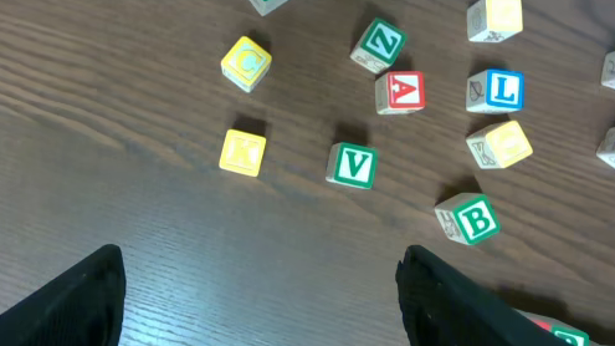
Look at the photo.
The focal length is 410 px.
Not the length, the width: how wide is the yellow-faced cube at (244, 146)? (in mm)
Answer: 30 millimeters
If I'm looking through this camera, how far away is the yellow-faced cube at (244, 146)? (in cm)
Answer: 31 centimeters
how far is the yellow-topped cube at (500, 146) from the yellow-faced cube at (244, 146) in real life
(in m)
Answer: 0.20 meters
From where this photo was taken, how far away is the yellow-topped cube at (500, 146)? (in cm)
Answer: 32 centimeters
